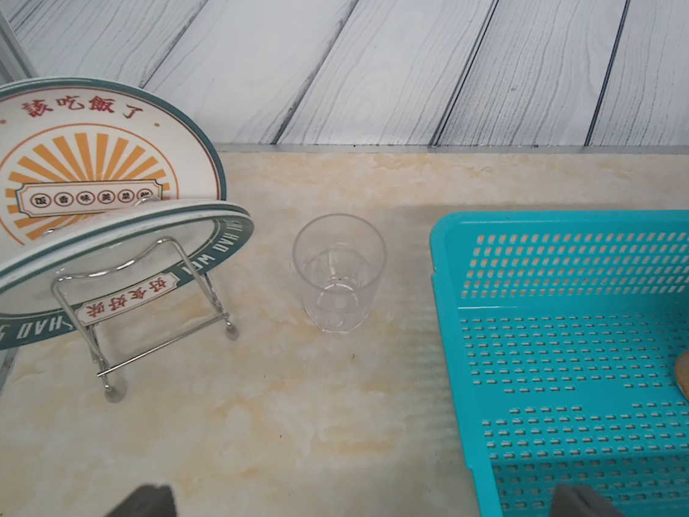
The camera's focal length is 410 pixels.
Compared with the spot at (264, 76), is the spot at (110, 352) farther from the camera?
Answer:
no
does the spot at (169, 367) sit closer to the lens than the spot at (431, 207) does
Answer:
yes
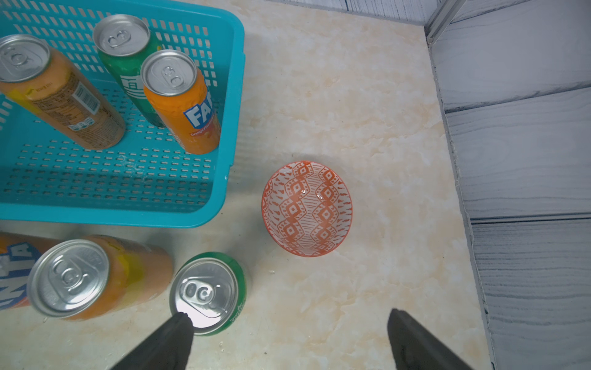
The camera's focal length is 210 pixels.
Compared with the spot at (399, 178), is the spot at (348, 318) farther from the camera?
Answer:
no
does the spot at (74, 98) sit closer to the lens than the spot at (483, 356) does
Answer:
yes
